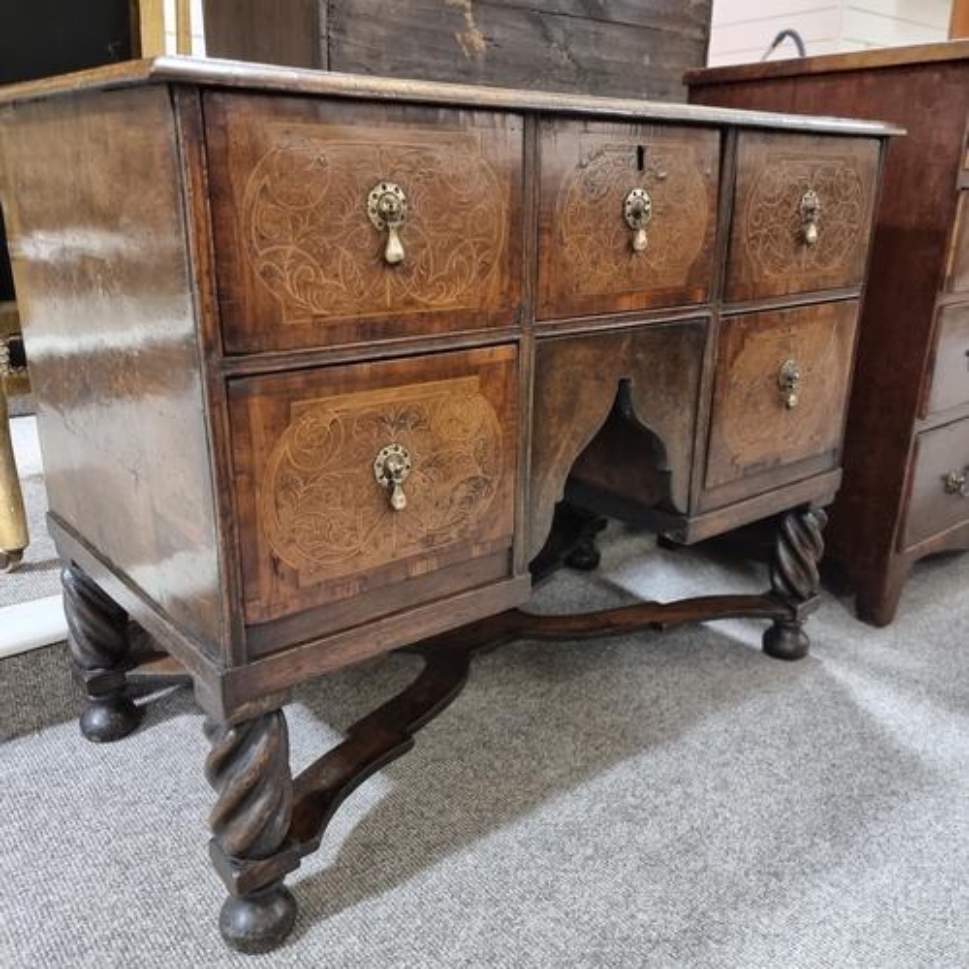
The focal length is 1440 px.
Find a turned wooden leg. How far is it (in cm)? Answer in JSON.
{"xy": [252, 830], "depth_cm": 144.4}
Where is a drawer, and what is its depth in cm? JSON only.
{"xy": [345, 210], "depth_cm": 131.3}
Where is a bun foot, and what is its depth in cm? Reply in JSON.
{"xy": [258, 919], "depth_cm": 147.6}
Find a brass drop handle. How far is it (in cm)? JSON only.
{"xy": [388, 218], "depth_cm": 133.5}
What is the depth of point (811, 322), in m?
1.865
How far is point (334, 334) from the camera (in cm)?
133.5
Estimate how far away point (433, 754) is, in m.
1.840
